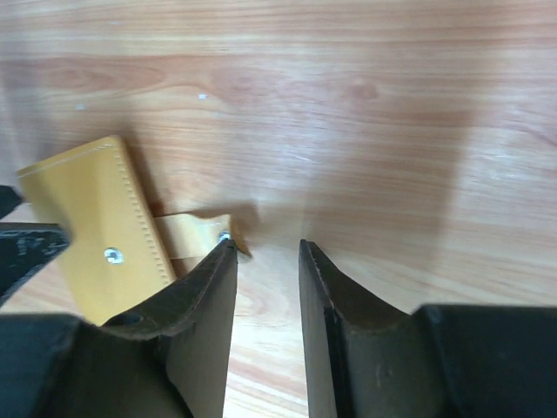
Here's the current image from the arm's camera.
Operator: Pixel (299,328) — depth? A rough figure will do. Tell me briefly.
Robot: 17 centimetres or so.
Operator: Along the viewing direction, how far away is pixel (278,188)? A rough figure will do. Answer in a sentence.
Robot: I'd say 15 centimetres.
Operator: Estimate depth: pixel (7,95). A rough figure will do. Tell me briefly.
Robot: Approximately 19 centimetres.
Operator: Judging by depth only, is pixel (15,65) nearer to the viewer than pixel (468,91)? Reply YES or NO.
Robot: NO
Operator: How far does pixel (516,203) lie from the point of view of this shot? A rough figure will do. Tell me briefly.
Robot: 12 centimetres or so.
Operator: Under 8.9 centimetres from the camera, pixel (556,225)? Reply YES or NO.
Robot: NO
